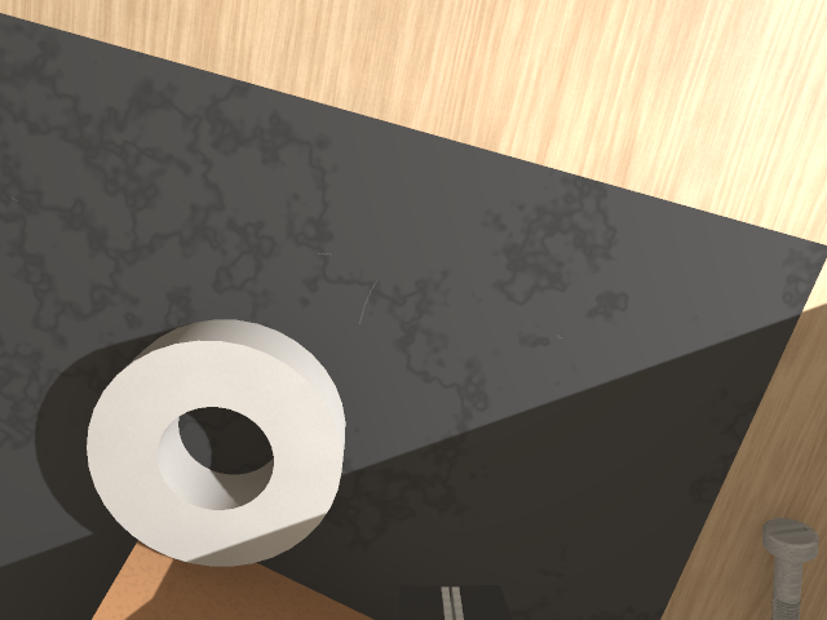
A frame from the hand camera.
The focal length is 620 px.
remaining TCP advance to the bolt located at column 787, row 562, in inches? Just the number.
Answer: 2.0
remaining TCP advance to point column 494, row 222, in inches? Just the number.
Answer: 2.4
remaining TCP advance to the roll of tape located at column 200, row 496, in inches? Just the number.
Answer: 1.7
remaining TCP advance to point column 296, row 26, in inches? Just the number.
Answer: 2.5
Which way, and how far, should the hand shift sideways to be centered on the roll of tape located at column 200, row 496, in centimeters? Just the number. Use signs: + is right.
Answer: -6.8
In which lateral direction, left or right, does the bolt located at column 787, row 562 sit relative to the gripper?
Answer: right
